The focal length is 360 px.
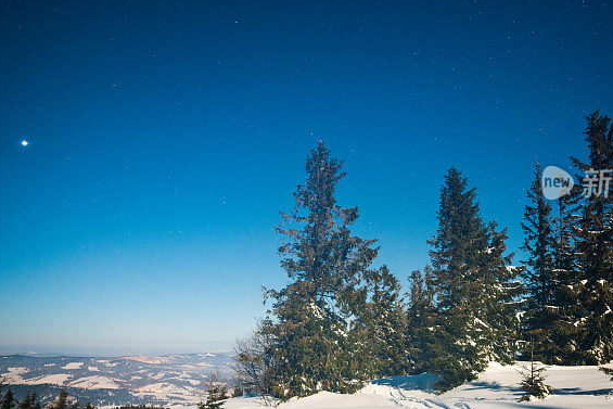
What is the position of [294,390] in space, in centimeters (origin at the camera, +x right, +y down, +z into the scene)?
(-46, 971, 1971)

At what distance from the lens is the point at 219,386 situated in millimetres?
15451

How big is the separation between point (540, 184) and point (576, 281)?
9.54 m

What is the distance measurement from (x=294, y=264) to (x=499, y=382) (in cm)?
1327

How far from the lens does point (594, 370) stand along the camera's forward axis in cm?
1684

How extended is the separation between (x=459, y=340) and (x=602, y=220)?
420 inches

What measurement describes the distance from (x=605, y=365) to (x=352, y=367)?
43.7ft

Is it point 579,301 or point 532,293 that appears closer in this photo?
point 579,301

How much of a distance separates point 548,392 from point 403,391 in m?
11.7

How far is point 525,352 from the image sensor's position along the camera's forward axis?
23988mm

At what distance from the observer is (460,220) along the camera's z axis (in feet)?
86.6

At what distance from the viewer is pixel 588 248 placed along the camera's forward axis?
1867 centimetres

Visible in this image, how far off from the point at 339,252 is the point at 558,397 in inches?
536

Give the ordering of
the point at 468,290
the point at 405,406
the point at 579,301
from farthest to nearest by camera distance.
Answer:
the point at 468,290 → the point at 579,301 → the point at 405,406

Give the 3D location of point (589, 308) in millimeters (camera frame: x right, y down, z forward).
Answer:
(15712, 5812, 18522)

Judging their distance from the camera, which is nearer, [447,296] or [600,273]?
[600,273]

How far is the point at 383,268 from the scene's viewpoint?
26.5m

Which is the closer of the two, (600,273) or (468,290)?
(600,273)

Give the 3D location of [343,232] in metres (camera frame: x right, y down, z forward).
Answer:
(2.56, 1.85, 23.57)

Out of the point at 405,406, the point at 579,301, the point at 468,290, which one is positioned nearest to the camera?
the point at 405,406

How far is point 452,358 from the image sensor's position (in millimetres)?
21214

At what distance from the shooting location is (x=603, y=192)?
1875 centimetres

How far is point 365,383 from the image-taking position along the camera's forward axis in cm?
2231
